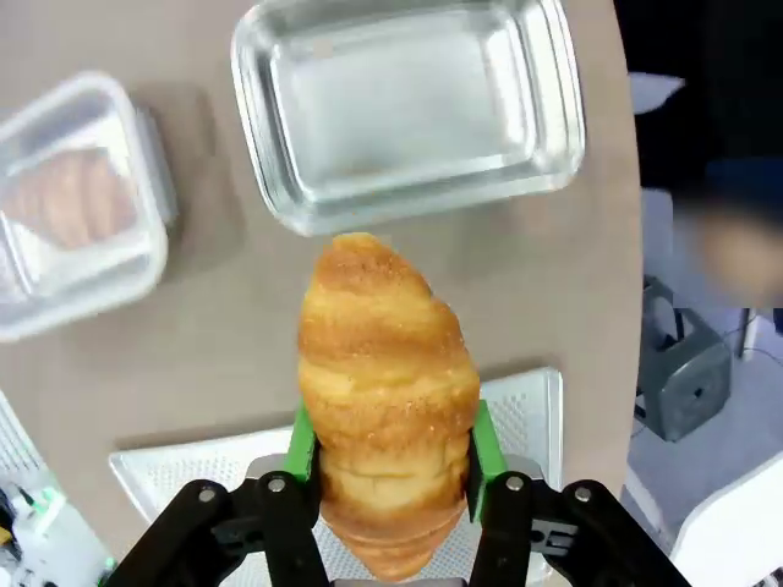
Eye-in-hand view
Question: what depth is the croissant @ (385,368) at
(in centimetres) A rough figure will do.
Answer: 11 centimetres

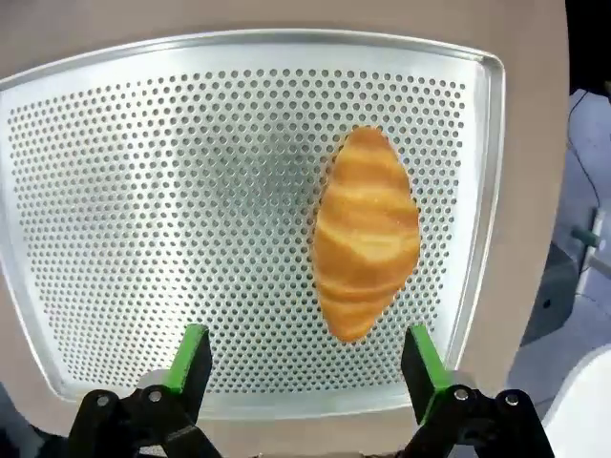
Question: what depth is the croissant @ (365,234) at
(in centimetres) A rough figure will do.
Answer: 19 centimetres

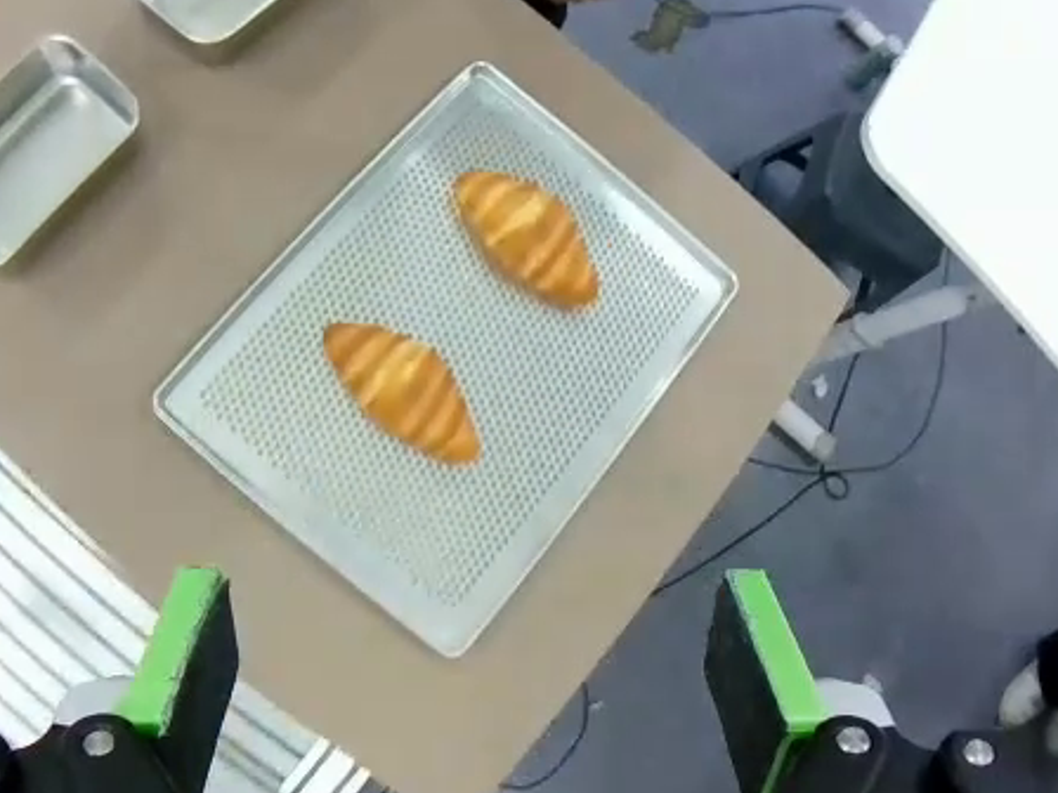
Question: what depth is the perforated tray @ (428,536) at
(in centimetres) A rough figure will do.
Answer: 64 centimetres

